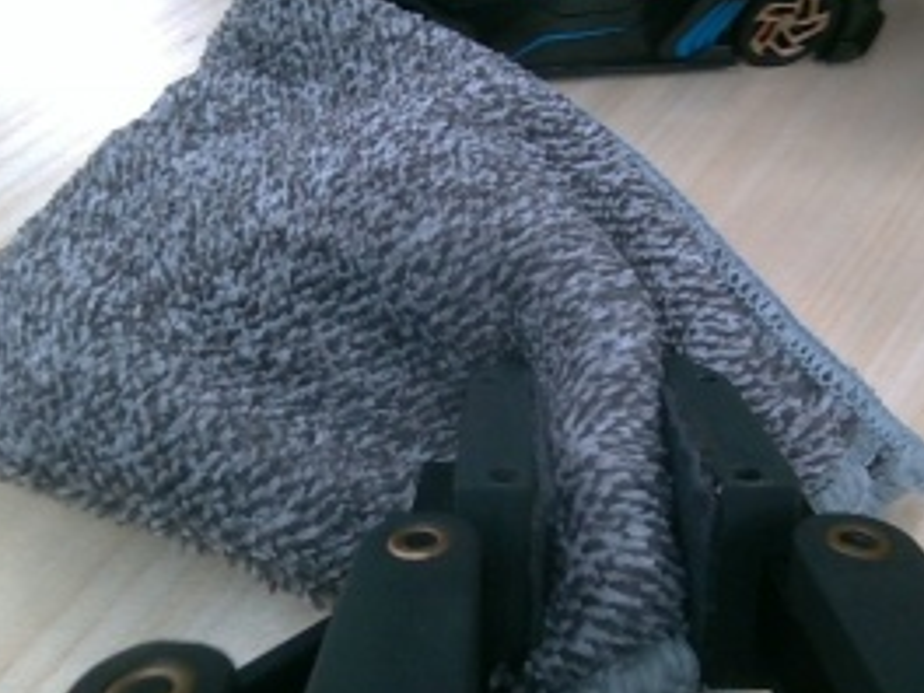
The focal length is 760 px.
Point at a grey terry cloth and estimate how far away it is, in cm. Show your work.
Position in the image: (365, 222)
Edge pixels: (314, 595), (598, 125)
Apparent size = √((598 - 314)² + (595 - 125)²) = 549 px
Real size ≈ 7.4 cm
Depth = focal length · real size / apparent size = 760 · 7.4 / 549 = 10.2 cm
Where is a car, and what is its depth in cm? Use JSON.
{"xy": [572, 12], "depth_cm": 15.5}
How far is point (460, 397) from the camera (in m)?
0.097
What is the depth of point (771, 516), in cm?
7.2
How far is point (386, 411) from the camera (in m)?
0.095
